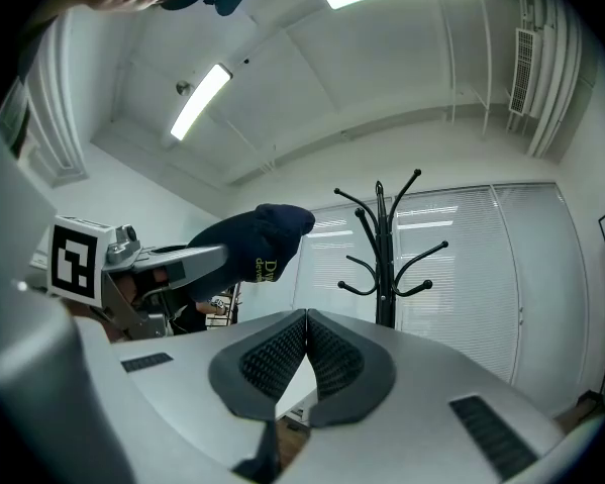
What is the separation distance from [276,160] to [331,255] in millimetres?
1858

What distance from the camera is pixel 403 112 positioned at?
1.202 metres

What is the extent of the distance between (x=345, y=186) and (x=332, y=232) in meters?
0.597

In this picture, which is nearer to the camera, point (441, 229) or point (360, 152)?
point (441, 229)

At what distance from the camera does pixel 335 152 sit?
1916 mm

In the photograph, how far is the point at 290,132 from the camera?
181.8cm

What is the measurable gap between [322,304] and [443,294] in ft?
3.552

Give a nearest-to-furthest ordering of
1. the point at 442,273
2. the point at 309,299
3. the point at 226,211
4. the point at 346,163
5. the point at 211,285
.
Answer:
the point at 211,285 < the point at 442,273 < the point at 309,299 < the point at 346,163 < the point at 226,211

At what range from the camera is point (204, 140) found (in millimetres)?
1911

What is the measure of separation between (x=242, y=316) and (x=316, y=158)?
8.184 feet

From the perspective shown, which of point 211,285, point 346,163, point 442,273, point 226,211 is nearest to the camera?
point 211,285

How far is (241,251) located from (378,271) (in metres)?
0.336

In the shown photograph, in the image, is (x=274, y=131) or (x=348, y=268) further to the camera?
(x=274, y=131)

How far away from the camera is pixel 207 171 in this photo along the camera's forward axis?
2491mm

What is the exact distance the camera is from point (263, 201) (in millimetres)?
2418

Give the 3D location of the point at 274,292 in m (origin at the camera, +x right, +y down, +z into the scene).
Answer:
(-0.339, 0.602, 1.763)

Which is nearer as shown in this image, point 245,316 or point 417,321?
point 417,321

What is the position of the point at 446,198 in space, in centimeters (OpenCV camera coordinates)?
(134.2, -40.0, 105.7)

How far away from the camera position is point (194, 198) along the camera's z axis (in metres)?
2.391

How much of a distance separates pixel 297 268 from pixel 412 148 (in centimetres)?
194.9

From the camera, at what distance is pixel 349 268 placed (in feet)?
4.616

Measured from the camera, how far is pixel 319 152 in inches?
81.94

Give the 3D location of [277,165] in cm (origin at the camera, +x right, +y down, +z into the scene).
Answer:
(-44.5, -132.7, 245.8)
